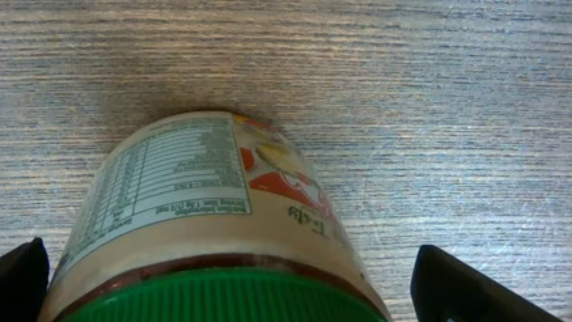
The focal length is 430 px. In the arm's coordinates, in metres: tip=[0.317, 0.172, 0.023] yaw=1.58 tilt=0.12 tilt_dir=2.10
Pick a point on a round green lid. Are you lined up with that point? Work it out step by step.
Round green lid: at (244, 305)
Going straight down, the gripper lands at: (217, 184)
Gap right in the image: about -0.001 m
Gap up in the image: about 0.021 m, after correcting for the viewing angle (in raw pixels, the point is below the landing spot)
Image right, in the arm's axes = (cos(yaw), sin(yaw)) = (cos(1.58), sin(1.58)) = (-0.009, 1.000)
Image up, in the arm's axes = (-sin(yaw), cos(yaw)) = (-1.000, -0.009)
Move = gap right * image right + gap up * image up = -0.001 * (-0.009, 1.000) + 0.021 * (-1.000, -0.009) = (-0.021, -0.001) m
Target = tip + move = (0.317, 0.172) + (-0.021, -0.001) = (0.296, 0.171) m
Length of the move = sqrt((-0.021)^2 + (-0.001)^2) = 0.021 m
Lined up (within 0.02 m)? 0.021 >= 0.02, so no
